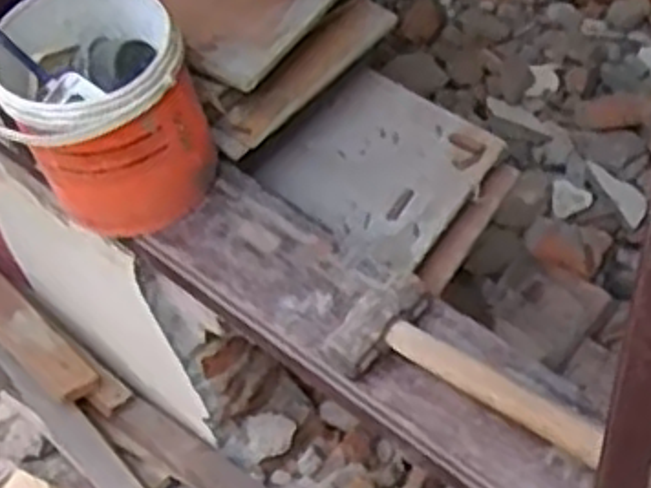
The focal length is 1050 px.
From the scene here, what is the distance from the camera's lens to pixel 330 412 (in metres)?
1.55

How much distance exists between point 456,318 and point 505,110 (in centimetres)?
93.0

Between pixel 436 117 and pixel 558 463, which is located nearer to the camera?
pixel 558 463

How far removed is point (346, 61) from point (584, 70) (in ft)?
2.71

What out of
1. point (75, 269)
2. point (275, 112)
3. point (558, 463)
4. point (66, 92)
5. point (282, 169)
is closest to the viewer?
point (558, 463)

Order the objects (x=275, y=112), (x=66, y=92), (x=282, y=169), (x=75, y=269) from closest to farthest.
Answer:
(x=66, y=92), (x=275, y=112), (x=282, y=169), (x=75, y=269)

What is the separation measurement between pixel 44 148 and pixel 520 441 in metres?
0.52

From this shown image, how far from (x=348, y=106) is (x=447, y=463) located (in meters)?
0.56

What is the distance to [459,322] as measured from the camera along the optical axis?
1.00 metres

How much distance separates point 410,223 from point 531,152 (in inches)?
24.44

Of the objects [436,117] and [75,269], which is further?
[75,269]

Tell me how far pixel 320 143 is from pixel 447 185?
19.5 cm

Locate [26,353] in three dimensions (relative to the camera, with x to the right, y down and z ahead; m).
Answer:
(-0.432, 0.159, 1.563)

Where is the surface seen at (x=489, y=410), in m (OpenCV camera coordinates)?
(0.143, 0.146, 0.915)

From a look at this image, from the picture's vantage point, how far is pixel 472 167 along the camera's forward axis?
121.2 centimetres

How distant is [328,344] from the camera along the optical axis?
0.97 metres

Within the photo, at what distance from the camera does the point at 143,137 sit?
1.01 m

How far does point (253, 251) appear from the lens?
1.10 m

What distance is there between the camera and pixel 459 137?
1221 mm

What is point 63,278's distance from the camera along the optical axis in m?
1.51

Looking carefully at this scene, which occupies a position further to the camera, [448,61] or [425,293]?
[448,61]

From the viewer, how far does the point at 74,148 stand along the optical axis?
996mm

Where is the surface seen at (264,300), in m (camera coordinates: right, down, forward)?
(-0.060, 0.056, 1.047)
